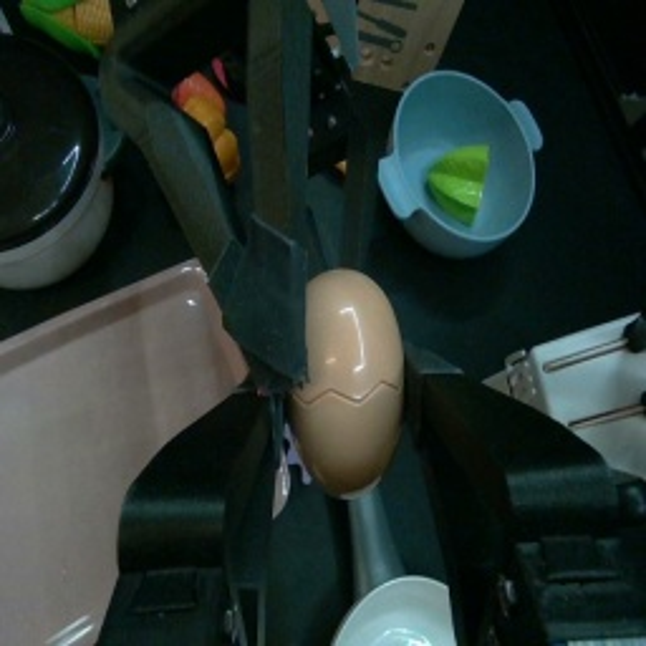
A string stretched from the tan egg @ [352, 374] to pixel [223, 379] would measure 18.6 centimetres.
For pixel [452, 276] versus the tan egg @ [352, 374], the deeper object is pixel [452, 276].
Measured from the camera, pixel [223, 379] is 27.2 centimetres away.
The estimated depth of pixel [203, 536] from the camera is 7.1 centimetres.
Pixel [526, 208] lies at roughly 29.7 centimetres from the camera.
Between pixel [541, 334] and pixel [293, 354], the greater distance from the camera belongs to pixel [541, 334].
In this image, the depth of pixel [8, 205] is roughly 21.3 centimetres.
